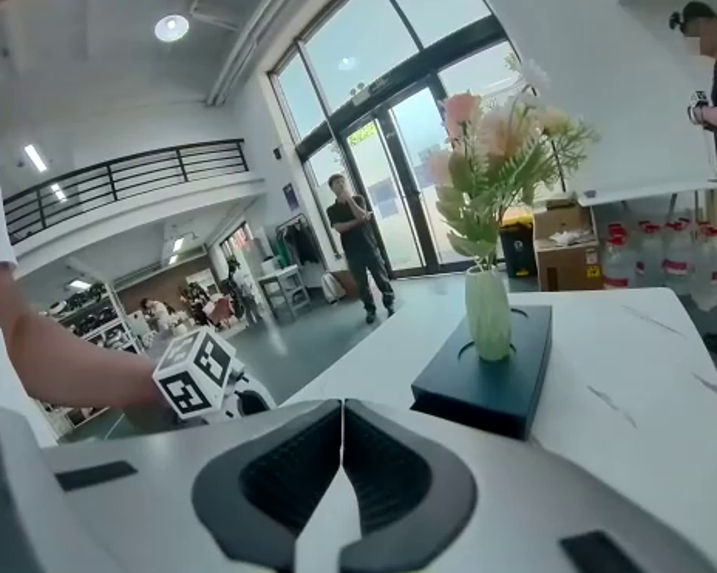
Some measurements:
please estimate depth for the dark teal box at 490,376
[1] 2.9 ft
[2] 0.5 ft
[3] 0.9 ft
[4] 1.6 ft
[3] 0.9 ft

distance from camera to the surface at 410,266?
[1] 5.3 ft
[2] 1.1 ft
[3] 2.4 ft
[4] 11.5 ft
[4] 11.5 ft

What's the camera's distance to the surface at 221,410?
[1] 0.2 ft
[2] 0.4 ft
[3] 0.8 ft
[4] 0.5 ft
[3] 0.8 ft

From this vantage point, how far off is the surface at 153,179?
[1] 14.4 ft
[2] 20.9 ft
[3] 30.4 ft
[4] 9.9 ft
[4] 9.9 ft

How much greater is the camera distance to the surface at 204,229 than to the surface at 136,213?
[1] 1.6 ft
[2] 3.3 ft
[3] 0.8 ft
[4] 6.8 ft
[4] 6.8 ft

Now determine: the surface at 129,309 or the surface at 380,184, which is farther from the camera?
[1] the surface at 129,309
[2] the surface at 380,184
[1] the surface at 129,309

